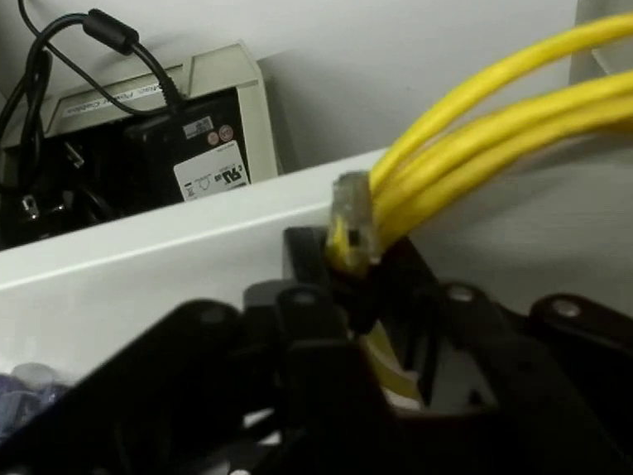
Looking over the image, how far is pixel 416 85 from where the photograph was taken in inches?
20.32

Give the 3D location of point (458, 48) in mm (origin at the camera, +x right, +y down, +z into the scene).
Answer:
(111, -149, 496)

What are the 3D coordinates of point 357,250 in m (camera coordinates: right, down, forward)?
(0.009, 0.003, 0.145)

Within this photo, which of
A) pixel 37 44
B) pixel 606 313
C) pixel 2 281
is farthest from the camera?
pixel 37 44

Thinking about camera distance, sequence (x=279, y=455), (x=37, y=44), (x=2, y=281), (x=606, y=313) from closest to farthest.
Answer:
(x=279, y=455) < (x=606, y=313) < (x=2, y=281) < (x=37, y=44)

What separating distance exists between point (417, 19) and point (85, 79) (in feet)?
0.837

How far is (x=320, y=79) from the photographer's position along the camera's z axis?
50.2cm

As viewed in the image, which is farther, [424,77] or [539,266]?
[424,77]

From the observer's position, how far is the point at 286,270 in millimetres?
154

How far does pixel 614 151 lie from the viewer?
0.165 meters

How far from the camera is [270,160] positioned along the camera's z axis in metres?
0.412

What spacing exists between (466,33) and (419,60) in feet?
0.129

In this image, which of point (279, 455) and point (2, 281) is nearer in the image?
point (279, 455)

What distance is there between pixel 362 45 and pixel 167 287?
1.171 feet

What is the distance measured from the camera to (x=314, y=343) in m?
0.103

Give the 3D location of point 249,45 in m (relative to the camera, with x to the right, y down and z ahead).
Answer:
(-0.053, -0.150, 0.475)

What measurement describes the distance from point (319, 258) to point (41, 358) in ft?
0.367

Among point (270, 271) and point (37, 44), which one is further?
point (37, 44)

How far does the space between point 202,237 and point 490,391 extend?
0.094 metres

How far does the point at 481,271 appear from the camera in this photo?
0.192 meters

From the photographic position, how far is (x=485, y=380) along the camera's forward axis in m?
0.100

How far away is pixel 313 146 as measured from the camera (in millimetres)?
547

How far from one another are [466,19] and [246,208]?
0.372 metres
